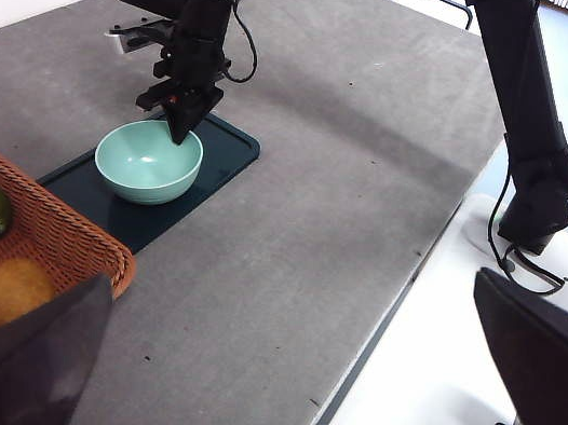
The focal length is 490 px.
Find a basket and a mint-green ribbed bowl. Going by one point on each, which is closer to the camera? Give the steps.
Basket: at (51, 220), depth: about 49.7 cm
Mint-green ribbed bowl: at (149, 161), depth: about 62.7 cm
Compare the depths: 49.7 < 62.7
Answer: basket
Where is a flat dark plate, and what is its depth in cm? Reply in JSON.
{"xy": [225, 148], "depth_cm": 68.1}
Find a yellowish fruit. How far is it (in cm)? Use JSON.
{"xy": [12, 289], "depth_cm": 42.9}
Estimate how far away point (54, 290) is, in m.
0.464
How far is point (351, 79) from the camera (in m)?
0.857
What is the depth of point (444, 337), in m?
0.512
